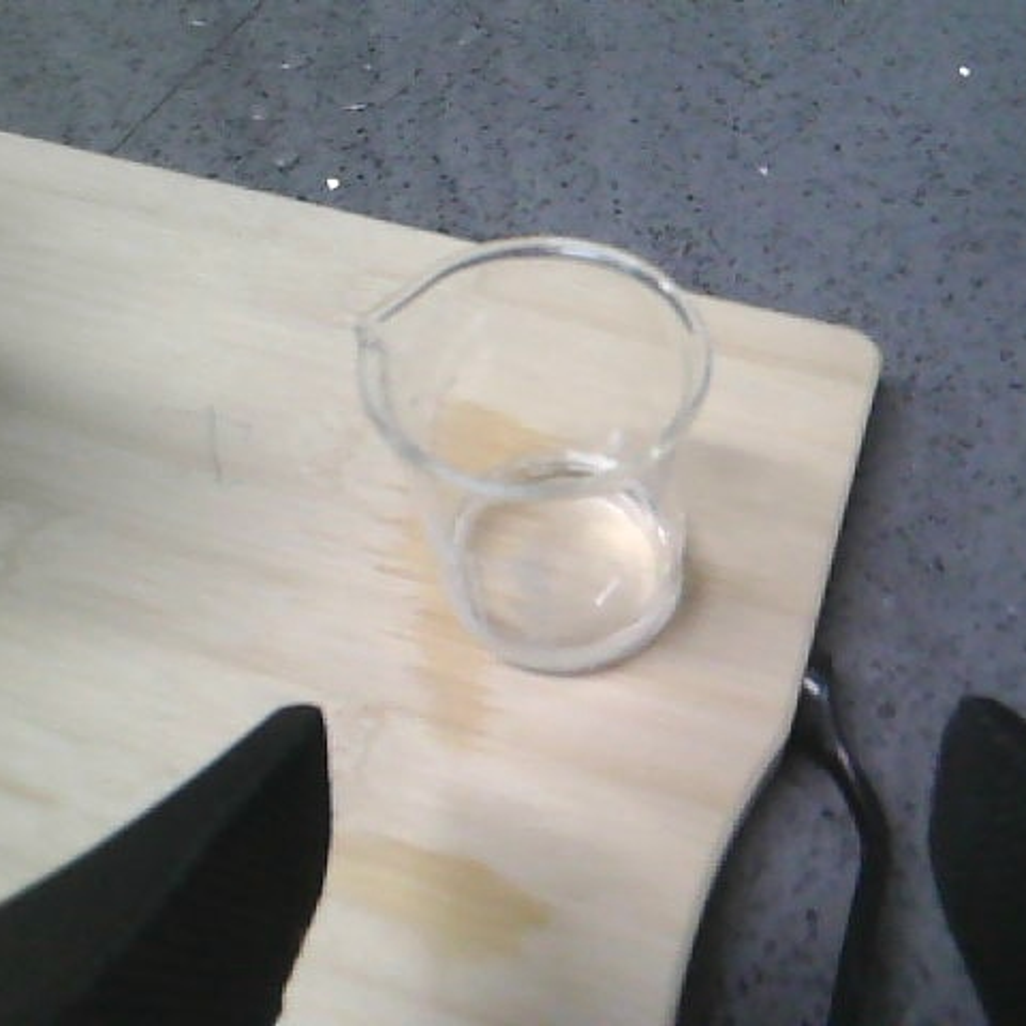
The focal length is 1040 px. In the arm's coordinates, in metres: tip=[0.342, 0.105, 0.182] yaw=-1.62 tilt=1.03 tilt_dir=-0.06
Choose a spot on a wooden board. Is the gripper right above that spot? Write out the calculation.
Wooden board: at (193, 554)
Spot straight below the gripper: (648, 918)
Offset right in the image ≈ -0.082 m
Offset up in the image ≈ 0.066 m
Image right, in the arm's axes = (cos(yaw), sin(yaw)) = (cos(-1.62), sin(-1.62)) = (-0.049, -0.999)
Image up, in the arm's axes = (-sin(yaw), cos(yaw)) = (0.999, -0.049)
Move = offset right * image right + offset up * image up = -0.082 * (-0.049, -0.999) + 0.066 * (0.999, -0.049) = (0.070, 0.079) m
Goal = tip + move = (0.342, 0.105) + (0.070, 0.079) = (0.412, 0.184) m
Distance to move = sqrt(0.070^2 + 0.079^2) = 0.106 m
Lined up (within 0.02 m)? 0.106 >= 0.02, so no
